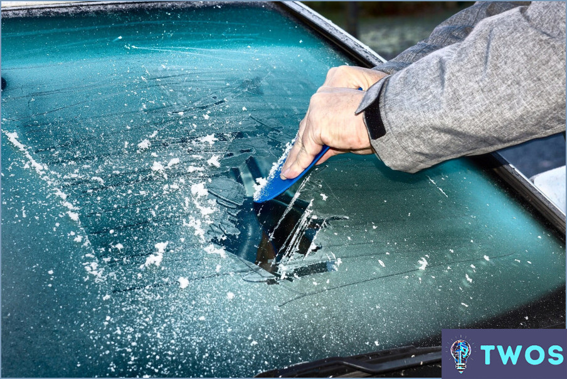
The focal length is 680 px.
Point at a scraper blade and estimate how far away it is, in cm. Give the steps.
Position in the image: (281, 184)
Edge pixels: (254, 201), (328, 149)
Span in pixels = √((328 - 254)² + (201 - 149)²) = 90 px
Actual span ≈ 11.5 cm
Depth = focal length × actual span / span in pixels = 680 × 11.5 / 90 = 86.9 cm
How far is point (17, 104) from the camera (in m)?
0.887
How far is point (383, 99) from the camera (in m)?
0.809
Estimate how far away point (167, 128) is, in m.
0.902
